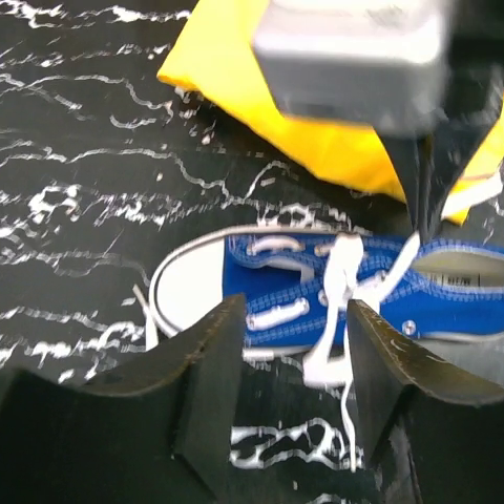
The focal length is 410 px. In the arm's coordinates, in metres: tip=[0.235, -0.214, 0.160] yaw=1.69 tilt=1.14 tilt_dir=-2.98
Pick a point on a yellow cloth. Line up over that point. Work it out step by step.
Yellow cloth: pixel (211, 62)
Going straight down, the gripper lands at: (314, 334)
Gap right in the picture ≈ -0.079 m
Gap up in the picture ≈ 0.201 m
Picture right, in the arm's axes = (cos(yaw), sin(yaw)) = (cos(1.69), sin(1.69)) = (-0.119, 0.993)
Picture up, in the arm's axes = (-sin(yaw), cos(yaw)) = (-0.993, -0.119)
Move = gap right × picture right + gap up × picture up = -0.079 × (-0.119, 0.993) + 0.201 × (-0.993, -0.119) = (-0.190, -0.102) m
New position = tip + move = (0.235, -0.214) + (-0.190, -0.102) = (0.045, -0.316) m
Distance to move = √((-0.190)² + (-0.102)²) = 0.216 m
Already lined up (within 0.02 m)? 0.216 ≥ 0.02, so no
